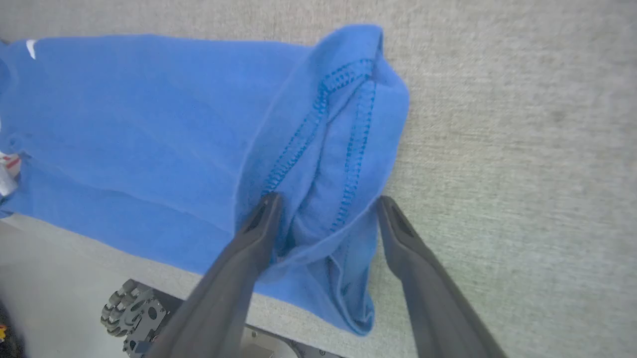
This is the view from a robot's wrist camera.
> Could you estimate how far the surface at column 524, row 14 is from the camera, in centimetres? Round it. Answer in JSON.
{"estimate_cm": 8}
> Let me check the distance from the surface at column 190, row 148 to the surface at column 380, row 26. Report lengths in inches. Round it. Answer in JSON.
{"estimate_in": 4}
